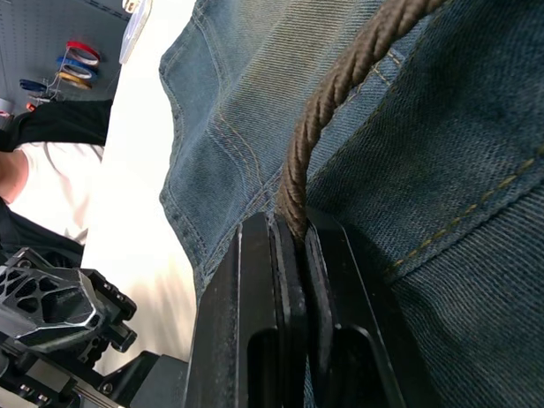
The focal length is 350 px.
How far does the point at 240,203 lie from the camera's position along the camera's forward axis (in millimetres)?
155

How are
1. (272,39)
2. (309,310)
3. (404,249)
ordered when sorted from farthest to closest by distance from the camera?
(272,39), (404,249), (309,310)

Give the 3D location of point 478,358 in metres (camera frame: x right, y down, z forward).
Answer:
(0.042, 0.032, 0.071)

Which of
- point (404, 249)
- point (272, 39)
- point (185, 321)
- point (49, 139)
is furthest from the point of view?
point (49, 139)

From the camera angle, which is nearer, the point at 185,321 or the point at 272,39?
the point at 272,39

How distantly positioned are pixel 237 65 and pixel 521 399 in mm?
183

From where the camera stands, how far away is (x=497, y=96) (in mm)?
73

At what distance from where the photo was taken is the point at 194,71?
26.0 centimetres

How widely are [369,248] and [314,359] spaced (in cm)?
3.8

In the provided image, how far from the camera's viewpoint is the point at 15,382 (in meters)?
0.143

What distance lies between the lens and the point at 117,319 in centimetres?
17.6

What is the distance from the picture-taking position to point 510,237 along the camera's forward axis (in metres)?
0.069

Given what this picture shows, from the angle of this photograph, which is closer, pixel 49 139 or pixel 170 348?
pixel 170 348

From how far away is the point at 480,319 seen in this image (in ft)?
0.234

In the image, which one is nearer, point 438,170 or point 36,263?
point 438,170

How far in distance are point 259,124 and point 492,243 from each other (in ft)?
0.344

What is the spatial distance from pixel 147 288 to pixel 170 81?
0.178 meters

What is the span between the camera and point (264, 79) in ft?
0.496

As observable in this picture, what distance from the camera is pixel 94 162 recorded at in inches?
34.99

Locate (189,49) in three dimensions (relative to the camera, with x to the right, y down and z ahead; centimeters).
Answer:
(-6.7, -12.4, 27.6)

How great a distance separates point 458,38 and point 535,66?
0.016 metres

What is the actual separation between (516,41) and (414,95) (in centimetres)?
2.2

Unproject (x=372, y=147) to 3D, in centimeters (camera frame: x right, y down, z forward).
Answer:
(2.6, -1.5, 9.2)
